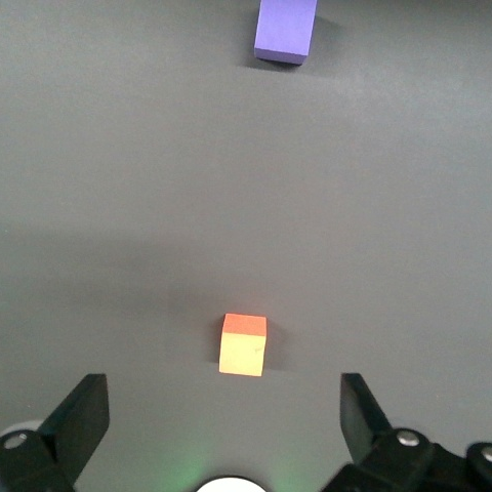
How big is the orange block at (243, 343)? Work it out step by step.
Actual span ≈ 8.3 cm
Endpoints: (240, 374), (246, 315)
Apparent span = √((246 − 240)² + (374 − 315)²) = 59 px
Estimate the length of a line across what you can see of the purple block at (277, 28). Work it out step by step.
Actual span ≈ 6.3 cm
Endpoints: (256, 25), (312, 33)
Apparent span = √((312 − 256)² + (33 − 25)²) = 57 px
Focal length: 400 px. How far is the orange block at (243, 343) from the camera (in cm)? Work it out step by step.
Distance from the camera = focal length × actual span ÷ apparent span = 400 × 8.3 ÷ 59 = 56.3 cm
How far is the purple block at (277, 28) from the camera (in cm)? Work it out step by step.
Distance from the camera = focal length × actual span ÷ apparent span = 400 × 6.3 ÷ 57 = 44.2 cm
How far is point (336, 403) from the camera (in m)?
0.619
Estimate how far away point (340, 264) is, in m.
0.562
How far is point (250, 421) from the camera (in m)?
0.633
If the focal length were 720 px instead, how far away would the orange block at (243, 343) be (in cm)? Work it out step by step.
Distance from the camera = focal length × actual span ÷ apparent span = 720 × 8.3 ÷ 59 = 101.3 cm
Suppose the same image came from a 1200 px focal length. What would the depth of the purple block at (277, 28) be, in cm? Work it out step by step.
Distance from the camera = focal length × actual span ÷ apparent span = 1200 × 6.3 ÷ 57 = 132.6 cm
